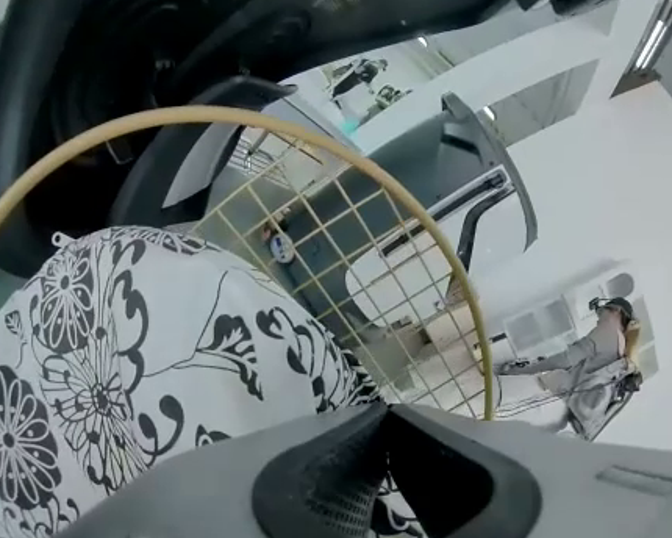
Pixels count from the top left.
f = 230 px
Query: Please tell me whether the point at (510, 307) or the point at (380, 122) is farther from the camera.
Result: point at (510, 307)
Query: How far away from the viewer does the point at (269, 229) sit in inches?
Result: 42.5
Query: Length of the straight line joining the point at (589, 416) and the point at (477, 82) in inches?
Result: 68.4
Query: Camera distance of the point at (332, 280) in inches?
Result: 39.6
